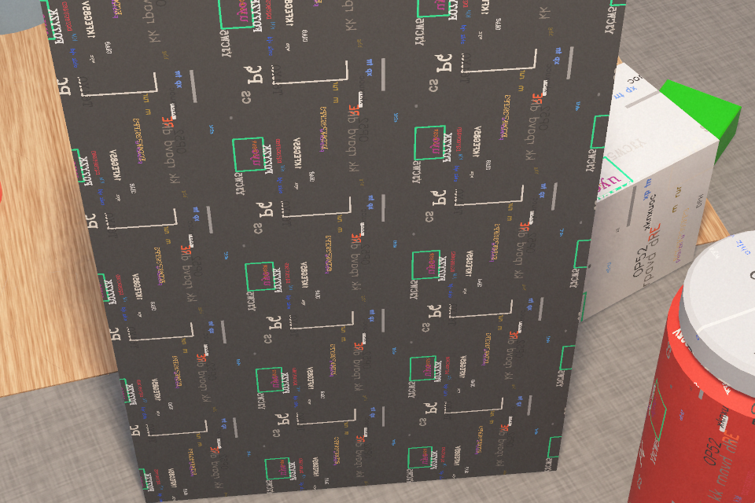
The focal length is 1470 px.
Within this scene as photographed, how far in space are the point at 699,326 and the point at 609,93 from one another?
0.090 meters

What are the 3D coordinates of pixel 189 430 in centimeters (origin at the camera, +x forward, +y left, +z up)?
(61.0, 7.8, -7.4)

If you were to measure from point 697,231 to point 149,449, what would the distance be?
11.46 inches

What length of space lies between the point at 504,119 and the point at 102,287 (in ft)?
0.528

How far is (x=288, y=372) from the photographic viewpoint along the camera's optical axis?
23.16 inches

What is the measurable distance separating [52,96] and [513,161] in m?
0.396

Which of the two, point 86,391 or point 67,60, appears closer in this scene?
point 67,60

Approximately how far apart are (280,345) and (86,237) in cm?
21.6

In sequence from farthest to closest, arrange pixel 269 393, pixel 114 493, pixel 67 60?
pixel 114 493 > pixel 269 393 > pixel 67 60

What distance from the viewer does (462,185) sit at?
0.520 meters

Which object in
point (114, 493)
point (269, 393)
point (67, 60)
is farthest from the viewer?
point (114, 493)

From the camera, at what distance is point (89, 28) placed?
0.456 metres

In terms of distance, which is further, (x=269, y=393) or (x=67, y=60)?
(x=269, y=393)

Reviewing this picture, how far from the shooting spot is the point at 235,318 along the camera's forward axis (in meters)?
0.561

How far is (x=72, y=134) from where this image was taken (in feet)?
1.597

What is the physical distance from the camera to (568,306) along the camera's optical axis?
574mm

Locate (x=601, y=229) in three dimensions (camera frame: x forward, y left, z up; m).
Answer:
(0.670, -0.102, 0.010)

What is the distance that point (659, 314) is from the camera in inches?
28.33

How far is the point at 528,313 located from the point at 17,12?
423mm

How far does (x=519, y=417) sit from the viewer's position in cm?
62.5

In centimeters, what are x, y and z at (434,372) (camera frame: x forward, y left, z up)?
(59.7, -2.3, -4.9)

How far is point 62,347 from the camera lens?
705 millimetres
